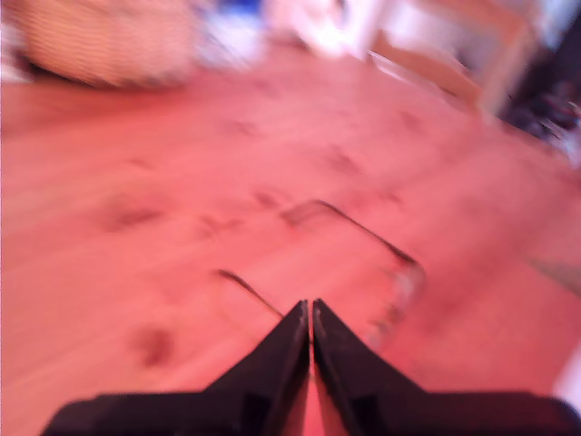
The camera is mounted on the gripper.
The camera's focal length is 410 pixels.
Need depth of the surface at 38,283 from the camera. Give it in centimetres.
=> 29.7 centimeters
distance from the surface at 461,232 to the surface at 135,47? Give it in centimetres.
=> 44.5 centimeters
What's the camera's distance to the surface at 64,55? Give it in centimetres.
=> 50.2 centimeters
